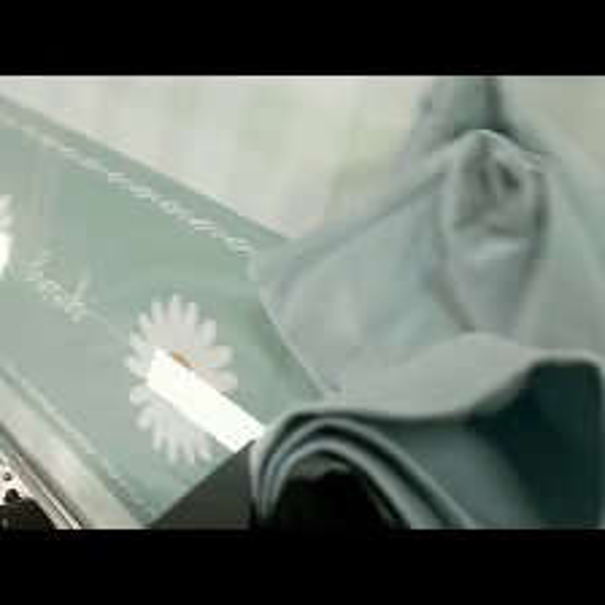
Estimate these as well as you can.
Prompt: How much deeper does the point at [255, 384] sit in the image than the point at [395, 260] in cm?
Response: Around 8.7 centimeters, I think.

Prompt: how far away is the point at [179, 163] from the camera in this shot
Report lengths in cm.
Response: Close to 43.8 centimeters.

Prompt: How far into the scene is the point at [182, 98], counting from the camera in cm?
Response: 42.8 centimeters, roughly.

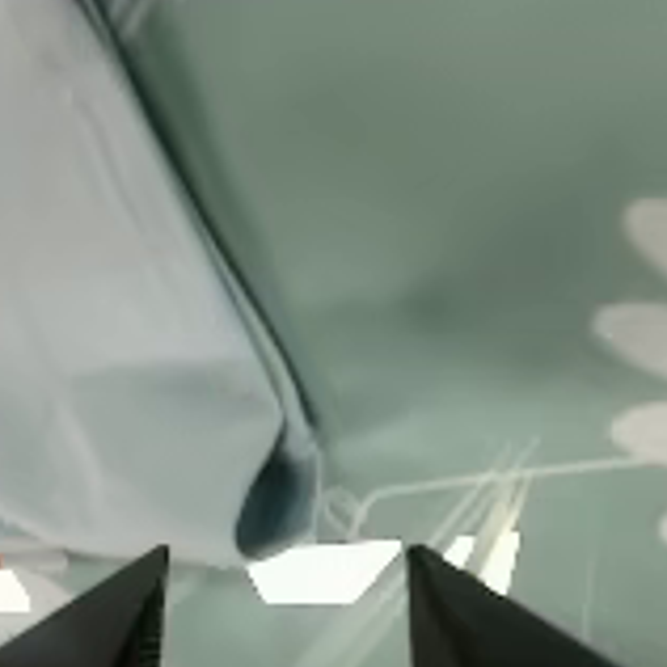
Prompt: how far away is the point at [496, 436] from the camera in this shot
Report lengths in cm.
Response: Close to 20.4 centimeters.

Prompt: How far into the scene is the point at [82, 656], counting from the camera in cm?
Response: 13.5 centimeters, roughly.

